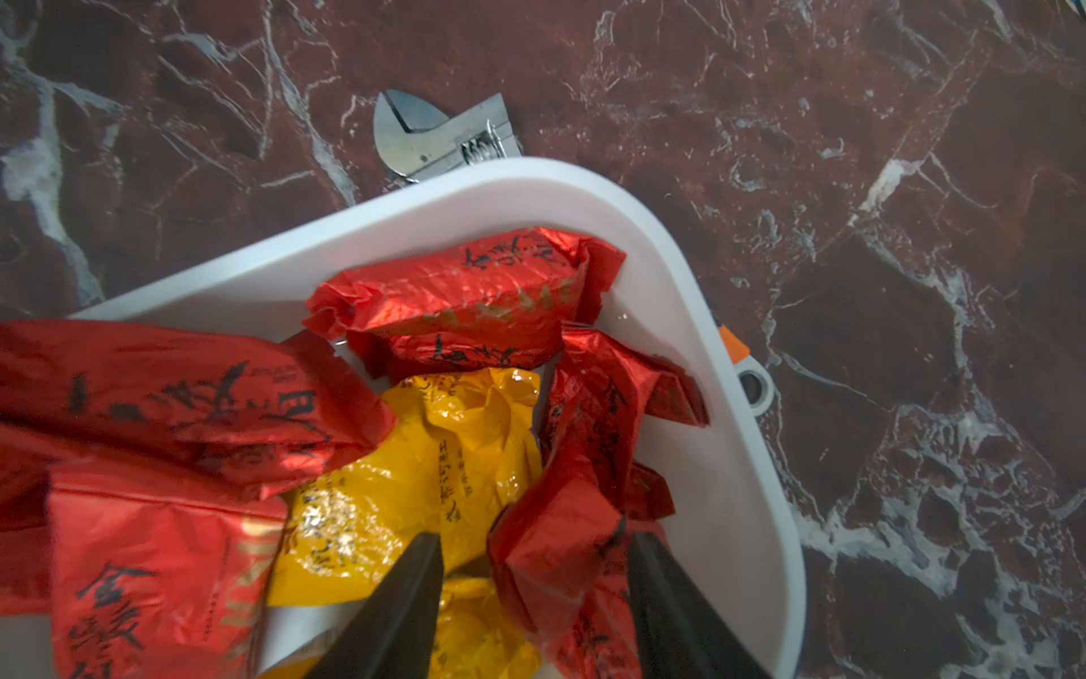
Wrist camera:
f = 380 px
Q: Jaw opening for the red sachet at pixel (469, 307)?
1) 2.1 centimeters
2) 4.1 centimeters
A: 2
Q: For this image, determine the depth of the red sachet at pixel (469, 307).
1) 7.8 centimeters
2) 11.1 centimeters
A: 2
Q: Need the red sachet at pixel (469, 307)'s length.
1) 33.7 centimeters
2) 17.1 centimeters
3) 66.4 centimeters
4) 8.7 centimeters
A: 4
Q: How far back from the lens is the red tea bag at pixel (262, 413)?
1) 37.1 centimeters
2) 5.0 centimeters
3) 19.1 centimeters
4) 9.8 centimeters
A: 4
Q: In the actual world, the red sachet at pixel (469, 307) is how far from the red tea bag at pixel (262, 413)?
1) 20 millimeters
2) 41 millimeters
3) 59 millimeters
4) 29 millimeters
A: 3
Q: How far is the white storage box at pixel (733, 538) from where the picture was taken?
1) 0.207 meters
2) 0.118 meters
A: 2
